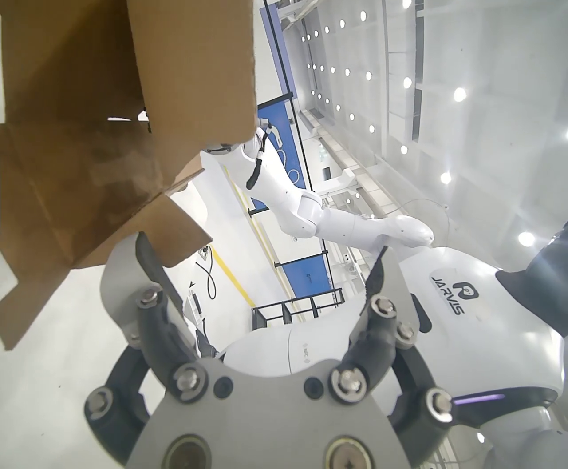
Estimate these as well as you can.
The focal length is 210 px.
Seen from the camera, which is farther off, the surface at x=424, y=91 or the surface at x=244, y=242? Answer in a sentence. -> Between the surface at x=424, y=91 and the surface at x=244, y=242, the more distant from the lens is the surface at x=424, y=91.
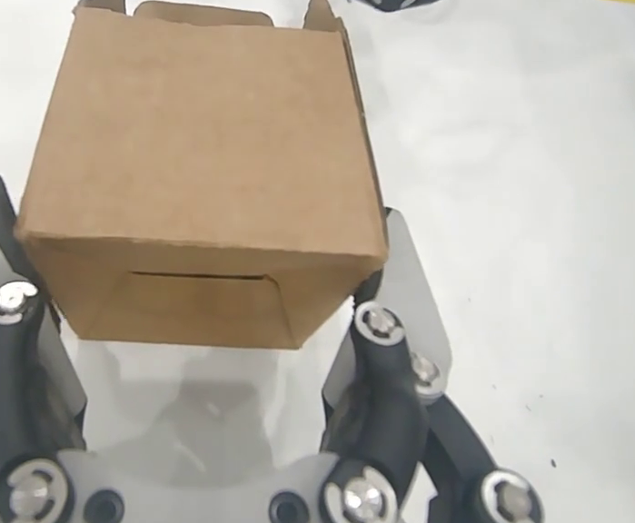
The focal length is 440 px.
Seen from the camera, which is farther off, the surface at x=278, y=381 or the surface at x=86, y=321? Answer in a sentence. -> Between the surface at x=278, y=381 and the surface at x=86, y=321, the more distant from the lens is the surface at x=278, y=381.
